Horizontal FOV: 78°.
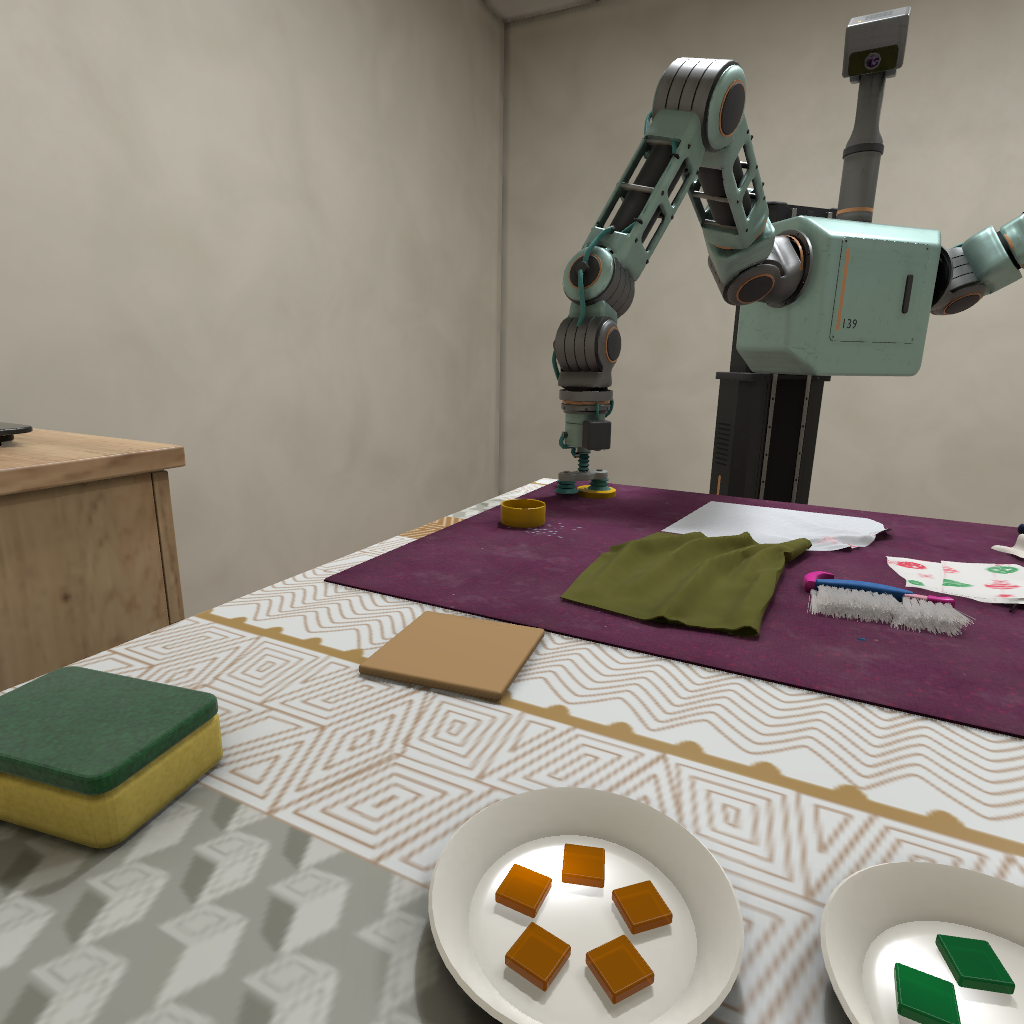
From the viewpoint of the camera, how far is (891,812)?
267 mm

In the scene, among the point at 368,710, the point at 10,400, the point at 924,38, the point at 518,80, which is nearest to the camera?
the point at 368,710

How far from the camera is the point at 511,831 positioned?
24.0 cm

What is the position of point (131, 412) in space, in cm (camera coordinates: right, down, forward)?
(-103.1, -27.0, 170.5)

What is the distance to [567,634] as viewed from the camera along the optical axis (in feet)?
1.403

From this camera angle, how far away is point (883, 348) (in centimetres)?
116.1

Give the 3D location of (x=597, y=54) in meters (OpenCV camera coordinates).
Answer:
(0.403, -2.157, 2.966)

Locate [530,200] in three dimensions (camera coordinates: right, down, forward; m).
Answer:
(0.096, -1.612, 3.256)

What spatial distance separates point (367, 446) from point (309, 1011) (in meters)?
2.509

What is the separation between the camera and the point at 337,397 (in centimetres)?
240.5

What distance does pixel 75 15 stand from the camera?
1.471m

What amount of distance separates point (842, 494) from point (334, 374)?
2.286 m

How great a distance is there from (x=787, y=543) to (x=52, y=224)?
5.773ft

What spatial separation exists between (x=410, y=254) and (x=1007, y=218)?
2362mm

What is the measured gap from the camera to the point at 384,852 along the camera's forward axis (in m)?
0.240

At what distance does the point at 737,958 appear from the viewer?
18.2cm

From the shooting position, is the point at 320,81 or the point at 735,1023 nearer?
the point at 735,1023

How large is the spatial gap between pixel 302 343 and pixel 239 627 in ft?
6.503

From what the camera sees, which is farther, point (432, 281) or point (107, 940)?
point (432, 281)

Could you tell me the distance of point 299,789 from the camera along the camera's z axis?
0.274 metres

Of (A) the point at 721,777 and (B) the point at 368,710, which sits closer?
(A) the point at 721,777

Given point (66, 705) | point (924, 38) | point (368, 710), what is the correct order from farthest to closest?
point (924, 38) → point (368, 710) → point (66, 705)

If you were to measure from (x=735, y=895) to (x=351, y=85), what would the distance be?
2732 mm
